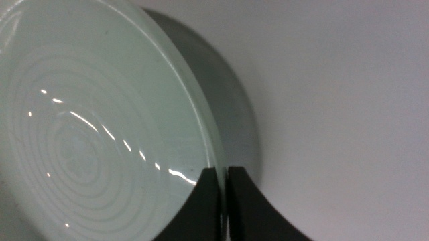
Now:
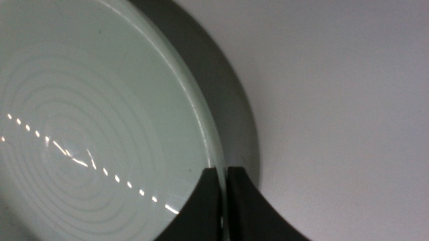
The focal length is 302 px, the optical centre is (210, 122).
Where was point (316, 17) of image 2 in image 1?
[303, 61]
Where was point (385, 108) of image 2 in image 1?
[353, 134]
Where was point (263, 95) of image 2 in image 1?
[260, 117]
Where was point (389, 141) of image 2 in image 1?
[355, 160]
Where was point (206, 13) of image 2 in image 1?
[221, 52]
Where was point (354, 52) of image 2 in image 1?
[331, 90]
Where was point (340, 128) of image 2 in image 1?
[318, 147]
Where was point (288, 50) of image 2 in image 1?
[281, 84]
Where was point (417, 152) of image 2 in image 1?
[377, 170]
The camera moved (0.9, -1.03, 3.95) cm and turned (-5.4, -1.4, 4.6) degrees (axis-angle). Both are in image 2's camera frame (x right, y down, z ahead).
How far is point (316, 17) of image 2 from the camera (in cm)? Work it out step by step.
Same point in image 1: (303, 61)
Lens distortion: small
Corrected for the turn = (303, 61) rotated by (5.4, 1.4, -4.6) degrees = (307, 22)
Shift in x = 307 − 316 = -9 px, too small to triangulate
Depth by eye ≈ 13.4 cm
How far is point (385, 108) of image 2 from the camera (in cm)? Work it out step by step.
Same point in image 1: (353, 134)
Lens distortion: small
Corrected for the turn = (353, 134) rotated by (5.4, 1.4, -4.6) degrees = (362, 94)
Shift in x = 362 − 385 = -23 px
Pixels from centre = 362 − 210 = 152 px
Depth = (focal length × move right − pixels from centre × move ahead) ÷ shift = (302 × 0.9 − 152 × 3.95) ÷ (-23) = (271.8 − 600.4) ÷ (-23) = -328.6 ÷ (-23) = 14.3 cm
